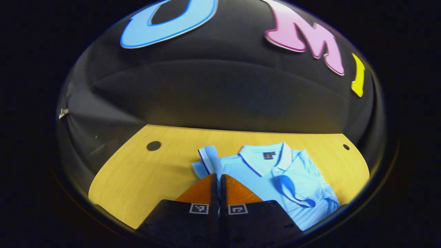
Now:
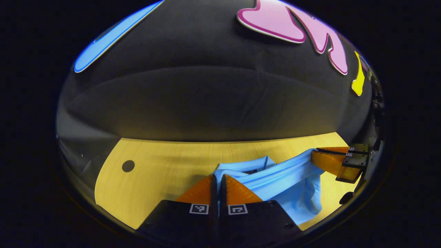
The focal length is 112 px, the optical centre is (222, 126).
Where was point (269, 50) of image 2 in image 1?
[282, 57]
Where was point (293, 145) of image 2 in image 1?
[306, 141]
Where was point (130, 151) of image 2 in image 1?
[154, 137]
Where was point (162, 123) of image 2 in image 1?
[197, 107]
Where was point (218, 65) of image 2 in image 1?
[250, 64]
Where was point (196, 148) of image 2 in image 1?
[220, 137]
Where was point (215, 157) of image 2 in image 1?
[236, 146]
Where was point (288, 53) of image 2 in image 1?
[294, 59]
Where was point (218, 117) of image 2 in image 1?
[246, 105]
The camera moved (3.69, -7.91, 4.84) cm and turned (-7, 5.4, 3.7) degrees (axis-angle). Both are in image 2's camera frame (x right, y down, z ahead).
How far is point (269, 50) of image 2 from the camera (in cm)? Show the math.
Match in image 1: (282, 57)
Lens distortion: too large to triangulate
Depth by eye ≈ 11.2 cm
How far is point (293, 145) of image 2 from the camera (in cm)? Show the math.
Match in image 1: (306, 141)
Lens distortion: too large to triangulate
Depth by eye ≈ 33.0 cm
